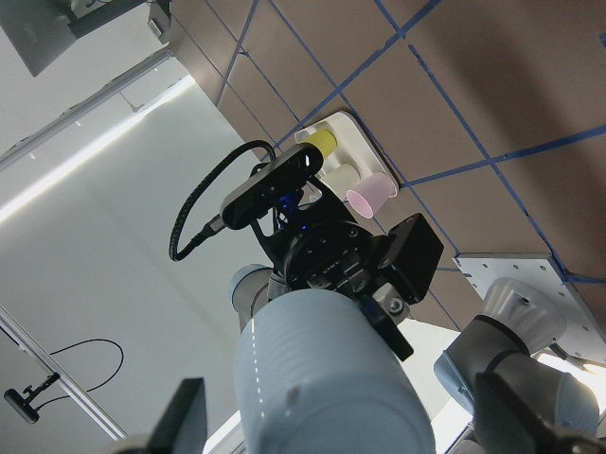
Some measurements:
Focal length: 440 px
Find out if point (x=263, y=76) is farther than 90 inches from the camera nope
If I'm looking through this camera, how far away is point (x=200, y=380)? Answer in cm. approx. 14.3 centimeters
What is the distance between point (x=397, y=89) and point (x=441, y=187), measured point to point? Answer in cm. approx. 21.4 centimeters
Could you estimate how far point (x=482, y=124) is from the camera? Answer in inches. approx. 25.9 inches
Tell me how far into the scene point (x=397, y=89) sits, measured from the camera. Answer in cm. approx. 74.4 centimeters
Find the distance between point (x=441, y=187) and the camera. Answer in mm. approx. 842 millimeters
